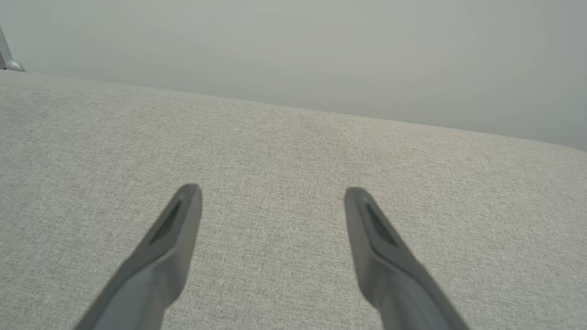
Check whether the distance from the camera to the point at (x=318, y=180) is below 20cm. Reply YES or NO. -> NO
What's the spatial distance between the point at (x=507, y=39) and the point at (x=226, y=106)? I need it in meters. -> 0.399m
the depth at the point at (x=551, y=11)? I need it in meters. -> 0.486m
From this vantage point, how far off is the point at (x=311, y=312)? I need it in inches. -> 8.6in
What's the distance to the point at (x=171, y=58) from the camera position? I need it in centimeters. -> 62.3cm
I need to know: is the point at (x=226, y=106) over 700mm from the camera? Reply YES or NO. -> NO
